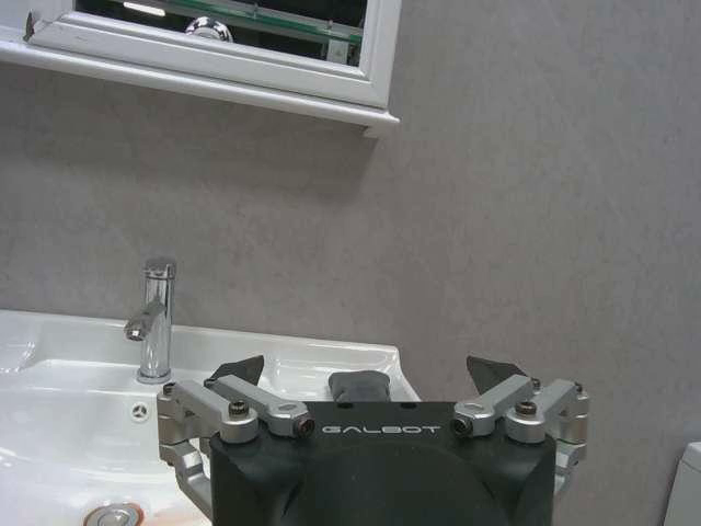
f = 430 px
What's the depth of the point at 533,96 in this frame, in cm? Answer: 77.9 cm
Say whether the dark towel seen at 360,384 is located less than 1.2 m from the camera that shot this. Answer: Yes
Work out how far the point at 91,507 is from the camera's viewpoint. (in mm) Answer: 555 mm
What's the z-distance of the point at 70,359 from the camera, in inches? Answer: 26.9 in
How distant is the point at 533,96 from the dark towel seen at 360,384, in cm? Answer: 59.9 cm
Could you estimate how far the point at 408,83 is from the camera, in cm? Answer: 74.0 cm
